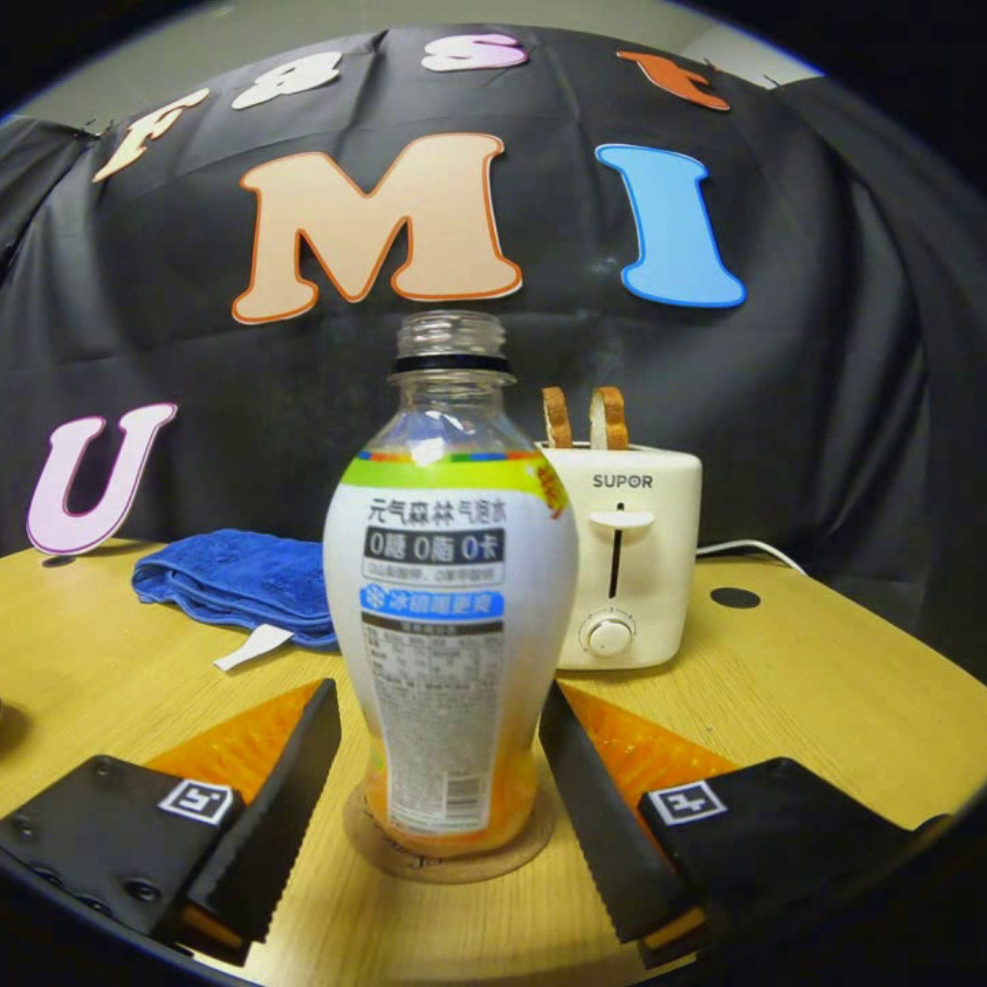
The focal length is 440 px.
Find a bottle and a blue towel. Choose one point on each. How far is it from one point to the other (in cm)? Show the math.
Bottle: at (451, 529), depth ≈ 8.5 cm
Blue towel: at (244, 577), depth ≈ 39.6 cm
Gap across the image ≈ 21.7 cm
Depth gap = 39.6 - 8.5 = 31.1 cm
Distance = √(gap across the image² + depth gap²) = √(21.7² + 31.1²) = 37.9 cm
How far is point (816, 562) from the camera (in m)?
0.464
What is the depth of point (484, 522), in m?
0.085
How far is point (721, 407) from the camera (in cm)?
44.3
